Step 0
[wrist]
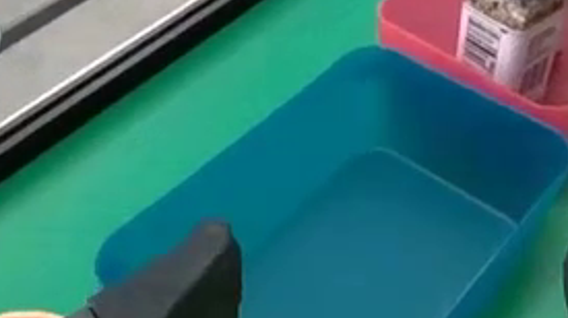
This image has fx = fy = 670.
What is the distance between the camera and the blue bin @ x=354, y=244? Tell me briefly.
36.6 cm.
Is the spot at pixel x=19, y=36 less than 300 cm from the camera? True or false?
True
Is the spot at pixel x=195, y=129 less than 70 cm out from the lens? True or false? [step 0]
True
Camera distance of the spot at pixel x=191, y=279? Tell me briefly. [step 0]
Roughly 8.3 cm from the viewpoint.
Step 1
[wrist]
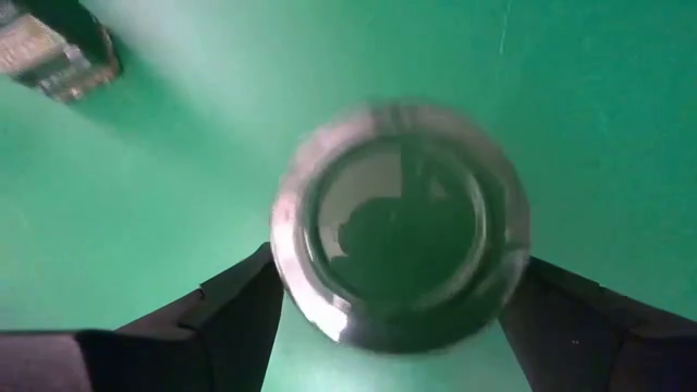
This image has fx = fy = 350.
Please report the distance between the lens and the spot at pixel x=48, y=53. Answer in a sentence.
I'd estimate 17.4 cm.
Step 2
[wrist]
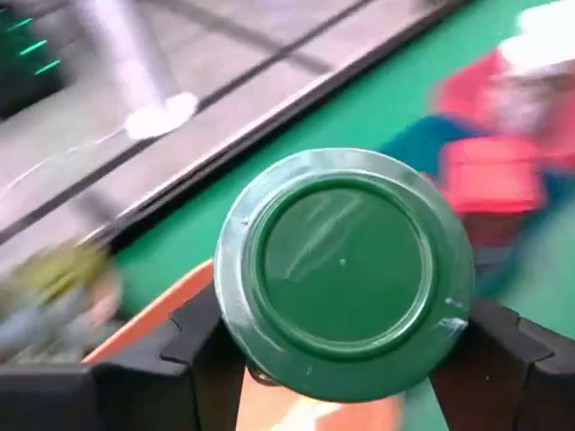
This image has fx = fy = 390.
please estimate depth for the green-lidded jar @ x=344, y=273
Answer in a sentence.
The camera is 7.1 cm from the green-lidded jar @ x=344, y=273.
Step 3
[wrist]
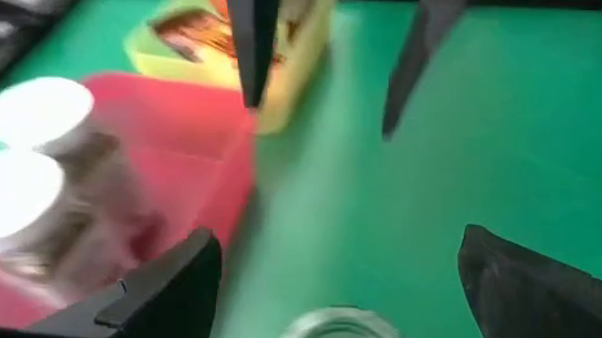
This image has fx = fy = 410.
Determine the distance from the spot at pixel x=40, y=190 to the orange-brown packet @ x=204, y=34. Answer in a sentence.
That's roughly 23.6 cm.
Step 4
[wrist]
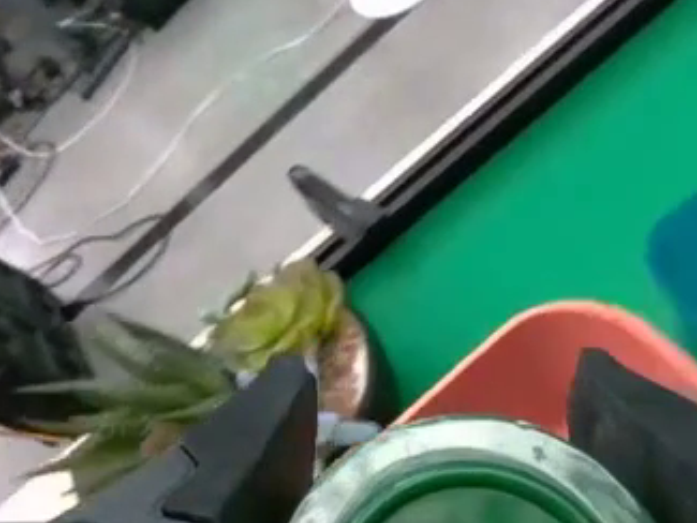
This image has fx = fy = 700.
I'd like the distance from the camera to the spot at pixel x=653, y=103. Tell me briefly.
Somewhere near 37.1 cm.
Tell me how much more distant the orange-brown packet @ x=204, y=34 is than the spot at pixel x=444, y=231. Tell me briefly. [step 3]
About 7.3 cm further away.
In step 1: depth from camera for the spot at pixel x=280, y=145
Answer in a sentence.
It's 18.9 cm away.
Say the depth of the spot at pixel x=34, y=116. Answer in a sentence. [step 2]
It's about 242.3 cm away.
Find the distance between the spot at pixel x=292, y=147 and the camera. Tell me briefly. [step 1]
Somewhere near 18.8 cm.
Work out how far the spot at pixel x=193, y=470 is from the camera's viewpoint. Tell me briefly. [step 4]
Roughly 6.8 cm.
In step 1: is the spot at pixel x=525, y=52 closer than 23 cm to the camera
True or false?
True
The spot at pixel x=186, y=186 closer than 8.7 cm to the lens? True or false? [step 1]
False
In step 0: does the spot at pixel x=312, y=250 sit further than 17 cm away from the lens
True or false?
True
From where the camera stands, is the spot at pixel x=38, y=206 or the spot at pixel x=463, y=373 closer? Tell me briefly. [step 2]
Going with the spot at pixel x=463, y=373.
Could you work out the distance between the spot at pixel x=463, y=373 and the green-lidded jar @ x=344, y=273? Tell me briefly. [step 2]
Roughly 3.2 cm in a straight line.
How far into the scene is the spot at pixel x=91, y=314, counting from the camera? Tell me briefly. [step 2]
Around 27.2 cm.
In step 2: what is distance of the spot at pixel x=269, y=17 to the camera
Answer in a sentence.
The spot at pixel x=269, y=17 sits about 273.6 cm away.
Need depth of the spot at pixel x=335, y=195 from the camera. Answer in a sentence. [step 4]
The camera is 40.7 cm from the spot at pixel x=335, y=195.
